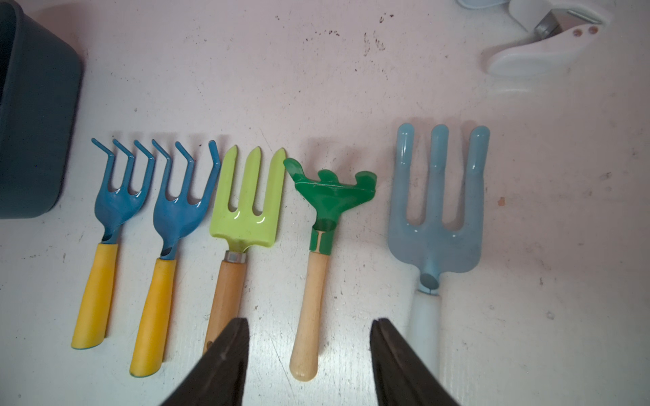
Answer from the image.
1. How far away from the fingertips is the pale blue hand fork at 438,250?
Around 0.119 m to the pale blue hand fork at 438,250.
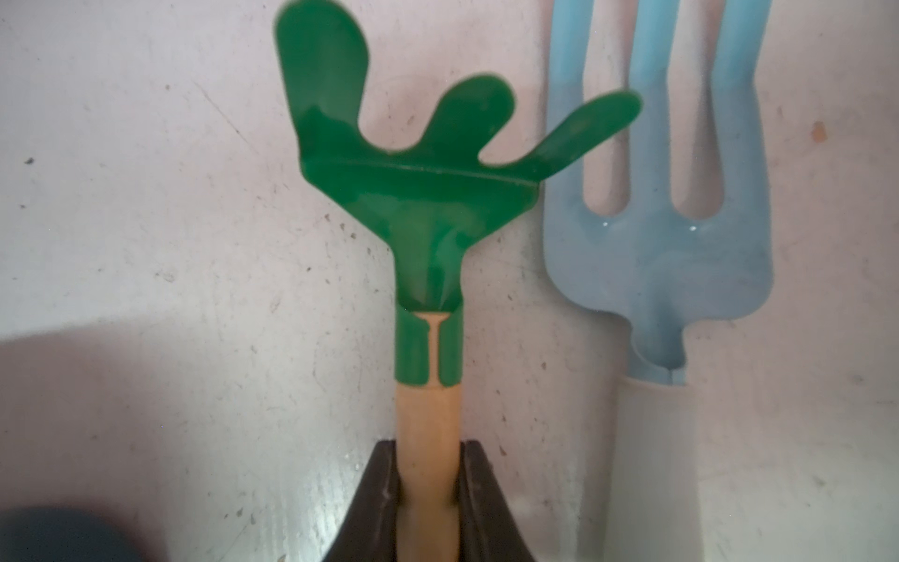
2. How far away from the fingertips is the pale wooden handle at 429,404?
Around 0.026 m to the pale wooden handle at 429,404.
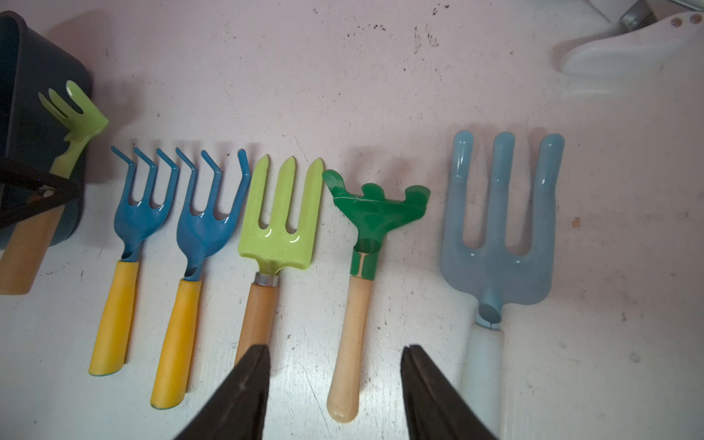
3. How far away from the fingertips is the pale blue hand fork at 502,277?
Around 0.123 m to the pale blue hand fork at 502,277.
